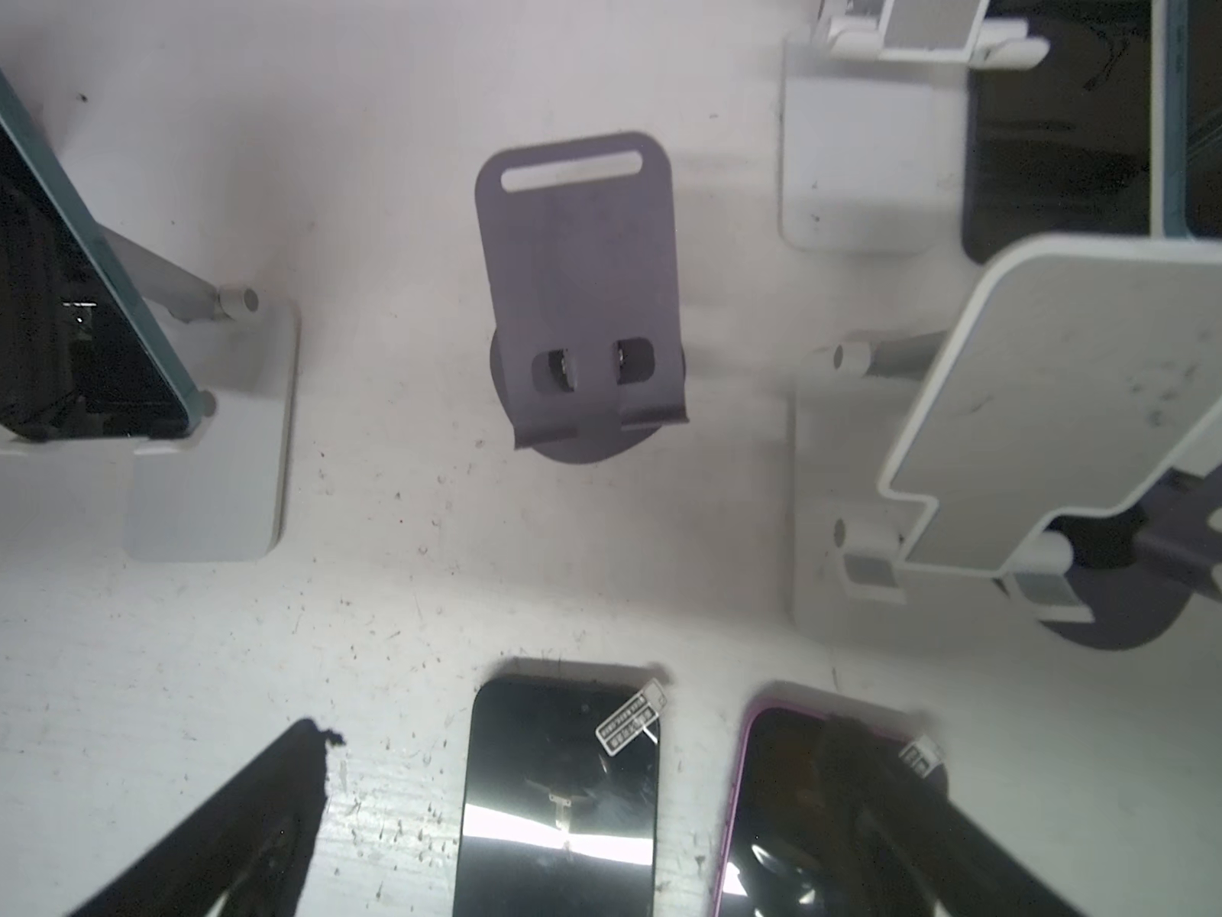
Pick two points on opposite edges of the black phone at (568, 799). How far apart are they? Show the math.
True size: about 7.2 cm
Endpoints: (465, 795), (656, 804)
Size in the image = sqrt((656 - 465)^2 + (804 - 795)^2) = 191 px
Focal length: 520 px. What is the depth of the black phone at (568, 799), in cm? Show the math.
Distance = focal length * true size / size in the image = 520 * 7.2 / 191 = 19.6 cm
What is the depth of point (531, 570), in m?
0.214
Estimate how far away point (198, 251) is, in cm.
25.4
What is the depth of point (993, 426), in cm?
12.7
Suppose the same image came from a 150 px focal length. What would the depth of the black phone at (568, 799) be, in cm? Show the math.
Distance = focal length * true size / size in the image = 150 * 7.2 / 191 = 5.7 cm
